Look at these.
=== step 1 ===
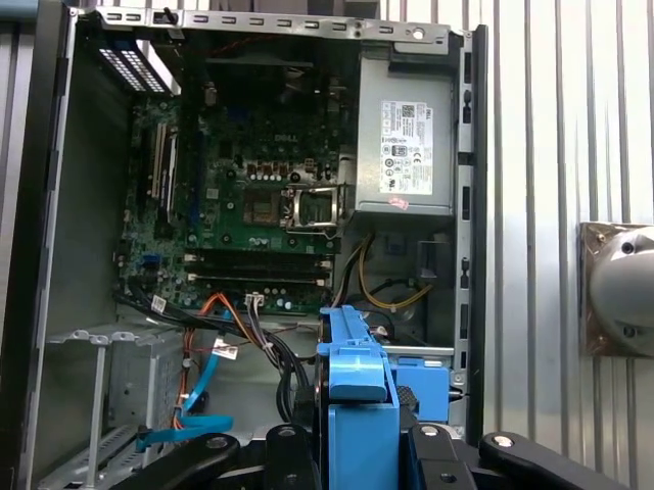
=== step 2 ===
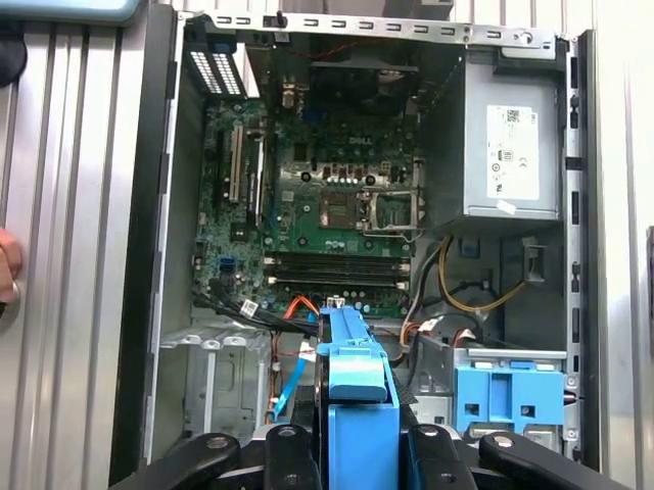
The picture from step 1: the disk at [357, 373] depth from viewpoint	0.124 meters.
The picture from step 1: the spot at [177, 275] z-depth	0.455 meters.
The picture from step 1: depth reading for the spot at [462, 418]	0.305 meters.
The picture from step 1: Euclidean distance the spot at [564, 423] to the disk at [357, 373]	0.473 meters.
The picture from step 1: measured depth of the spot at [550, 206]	0.493 meters.
